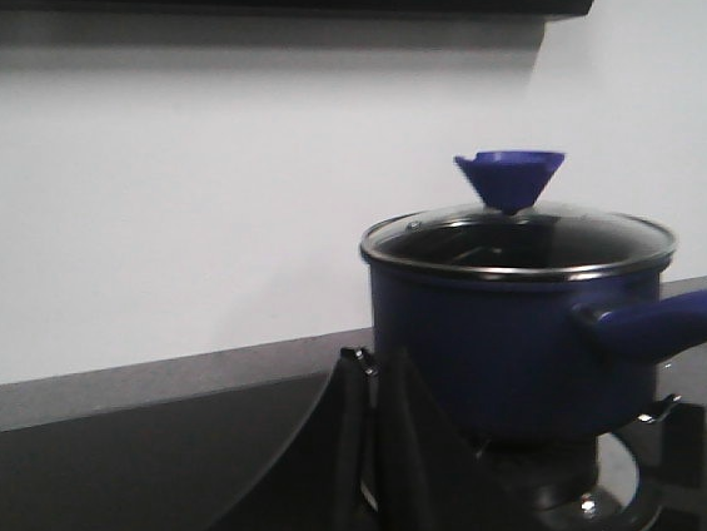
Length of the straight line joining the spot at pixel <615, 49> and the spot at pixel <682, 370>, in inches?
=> Straight line: 13.5 in.
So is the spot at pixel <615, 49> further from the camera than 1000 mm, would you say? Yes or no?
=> No
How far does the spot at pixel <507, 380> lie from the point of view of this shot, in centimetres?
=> The spot at pixel <507, 380> sits about 28.5 cm away.
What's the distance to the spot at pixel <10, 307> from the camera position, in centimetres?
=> 52.5 cm, roughly.
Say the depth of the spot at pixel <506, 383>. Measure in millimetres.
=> Looks like 286 mm.
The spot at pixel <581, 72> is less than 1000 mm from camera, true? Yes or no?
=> Yes
